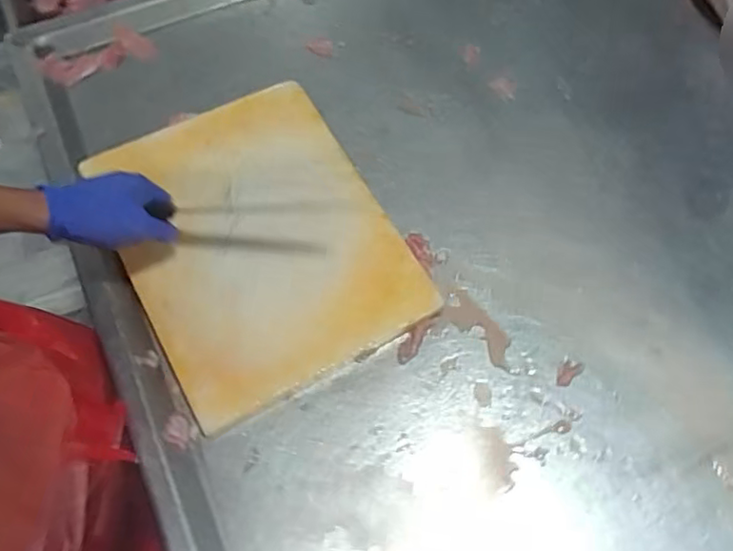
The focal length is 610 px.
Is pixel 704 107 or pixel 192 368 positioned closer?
pixel 192 368

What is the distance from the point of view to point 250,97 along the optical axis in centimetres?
78.1

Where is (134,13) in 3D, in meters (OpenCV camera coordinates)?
(-0.325, -0.366, 0.854)

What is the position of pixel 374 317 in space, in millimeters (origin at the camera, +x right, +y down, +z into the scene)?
(9, 48, 688)

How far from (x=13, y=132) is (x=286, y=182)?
1.559m

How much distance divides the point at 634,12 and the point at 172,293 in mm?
795

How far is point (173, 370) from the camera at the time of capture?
669 millimetres

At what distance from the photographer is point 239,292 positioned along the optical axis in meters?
0.694

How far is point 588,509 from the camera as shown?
64.6cm

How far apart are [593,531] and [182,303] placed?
508mm

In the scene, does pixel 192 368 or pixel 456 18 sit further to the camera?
pixel 456 18

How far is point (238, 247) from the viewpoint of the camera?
2.349ft

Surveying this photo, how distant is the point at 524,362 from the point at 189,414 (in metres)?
0.378

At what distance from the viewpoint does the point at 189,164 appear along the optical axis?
768 mm

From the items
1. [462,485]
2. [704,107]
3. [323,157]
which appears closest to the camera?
[462,485]

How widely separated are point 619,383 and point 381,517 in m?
0.307

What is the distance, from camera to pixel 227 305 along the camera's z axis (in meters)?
0.688

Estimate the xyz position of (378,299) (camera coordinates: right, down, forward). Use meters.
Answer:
(0.014, 0.028, 0.698)

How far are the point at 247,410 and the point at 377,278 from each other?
0.677 feet

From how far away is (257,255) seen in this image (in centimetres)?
71.5

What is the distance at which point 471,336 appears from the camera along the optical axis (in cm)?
71.3

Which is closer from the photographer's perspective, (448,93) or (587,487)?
(587,487)

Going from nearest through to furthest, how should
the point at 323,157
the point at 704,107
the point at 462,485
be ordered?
1. the point at 462,485
2. the point at 323,157
3. the point at 704,107
